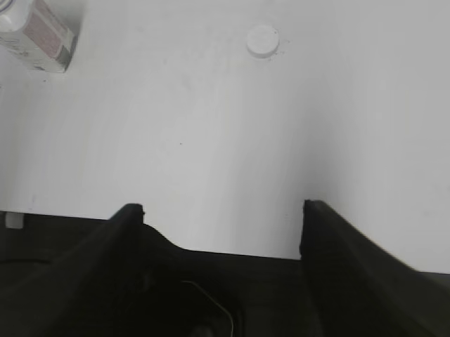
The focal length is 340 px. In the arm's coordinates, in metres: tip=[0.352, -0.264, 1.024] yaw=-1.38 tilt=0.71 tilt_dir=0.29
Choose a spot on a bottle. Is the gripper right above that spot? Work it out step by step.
Bottle: pixel (39, 34)
Where the gripper would land: (240, 245)
Offset right in the image ≈ -0.209 m
Offset up in the image ≈ 0.223 m
Image right, in the arm's axes = (cos(yaw), sin(yaw)) = (cos(-1.38), sin(-1.38)) = (0.190, -0.982)
Image up, in the arm's axes = (-sin(yaw), cos(yaw)) = (0.982, 0.190)
Move = offset right × image right + offset up × image up = -0.209 × (0.190, -0.982) + 0.223 × (0.982, 0.190) = (0.179, 0.248) m
Goal = tip + move = (0.352, -0.264) + (0.179, 0.248) = (0.531, -0.016) m
Length of the move = √(0.179² + 0.248²) = 0.306 m
Lined up (within 0.02 m)? 0.306 ≥ 0.02, so no
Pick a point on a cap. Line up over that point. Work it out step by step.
Cap: pixel (262, 39)
Where the gripper would land: (240, 245)
Offset right in the image ≈ 0.034 m
Offset up in the image ≈ 0.242 m
Image right, in the arm's axes = (cos(yaw), sin(yaw)) = (cos(-1.38), sin(-1.38)) = (0.190, -0.982)
Image up, in the arm's axes = (-sin(yaw), cos(yaw)) = (0.982, 0.190)
Move = offset right × image right + offset up × image up = 0.034 × (0.190, -0.982) + 0.242 × (0.982, 0.190) = (0.244, 0.013) m
Goal = tip + move = (0.352, -0.264) + (0.244, 0.013) = (0.596, -0.251) m
Length of the move = √(0.244² + 0.013²) = 0.244 m
Lined up before moving (within 0.02 m)? 0.244 ≥ 0.02, so no
